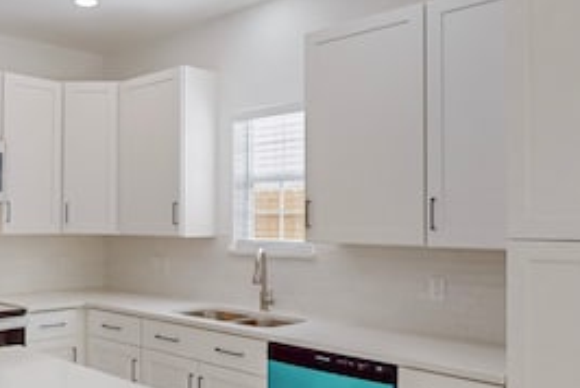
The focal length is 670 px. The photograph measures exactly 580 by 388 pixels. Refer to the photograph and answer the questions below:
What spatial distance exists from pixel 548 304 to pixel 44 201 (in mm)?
3194

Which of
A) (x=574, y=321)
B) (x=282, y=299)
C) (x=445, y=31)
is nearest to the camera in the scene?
(x=574, y=321)

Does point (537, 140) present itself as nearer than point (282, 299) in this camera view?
Yes

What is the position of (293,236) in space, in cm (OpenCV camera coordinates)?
(0, 25, 397)

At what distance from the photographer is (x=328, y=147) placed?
335 cm

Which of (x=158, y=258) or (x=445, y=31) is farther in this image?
(x=158, y=258)

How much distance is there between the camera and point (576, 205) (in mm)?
2375

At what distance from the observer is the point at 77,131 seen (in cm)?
447

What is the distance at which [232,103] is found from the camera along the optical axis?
4283 mm

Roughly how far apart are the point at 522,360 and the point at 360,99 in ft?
4.53

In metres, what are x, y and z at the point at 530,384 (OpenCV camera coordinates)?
(0.82, 0.67, 2.45)

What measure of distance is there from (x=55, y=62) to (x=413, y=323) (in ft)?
10.6

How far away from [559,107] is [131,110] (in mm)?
2849

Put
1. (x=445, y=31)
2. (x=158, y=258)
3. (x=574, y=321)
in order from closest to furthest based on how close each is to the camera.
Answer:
(x=574, y=321)
(x=445, y=31)
(x=158, y=258)

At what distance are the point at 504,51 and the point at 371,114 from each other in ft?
2.14

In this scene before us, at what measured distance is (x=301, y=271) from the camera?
3.85 m

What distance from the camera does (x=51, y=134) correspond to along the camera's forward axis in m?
4.39

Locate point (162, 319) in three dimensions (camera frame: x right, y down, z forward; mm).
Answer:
(-740, 719, 3714)

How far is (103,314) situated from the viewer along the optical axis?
161 inches

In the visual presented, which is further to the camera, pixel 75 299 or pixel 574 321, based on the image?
pixel 75 299

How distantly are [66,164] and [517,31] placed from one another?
3.06m

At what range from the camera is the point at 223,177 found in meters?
4.31

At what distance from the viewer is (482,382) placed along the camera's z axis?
256 centimetres
